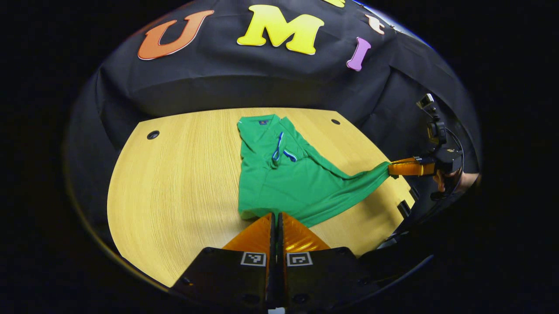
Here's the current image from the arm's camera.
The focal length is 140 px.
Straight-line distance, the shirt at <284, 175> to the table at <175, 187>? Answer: 26.8 cm.
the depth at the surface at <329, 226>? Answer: 25.9 cm.
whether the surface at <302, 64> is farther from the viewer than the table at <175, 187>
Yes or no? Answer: Yes.
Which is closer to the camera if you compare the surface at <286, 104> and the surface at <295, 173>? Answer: The surface at <295, 173>.
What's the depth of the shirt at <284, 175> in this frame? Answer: 33.6 cm.
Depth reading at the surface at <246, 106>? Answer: 56.9 cm.
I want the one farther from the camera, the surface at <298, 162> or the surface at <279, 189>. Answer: The surface at <298, 162>.
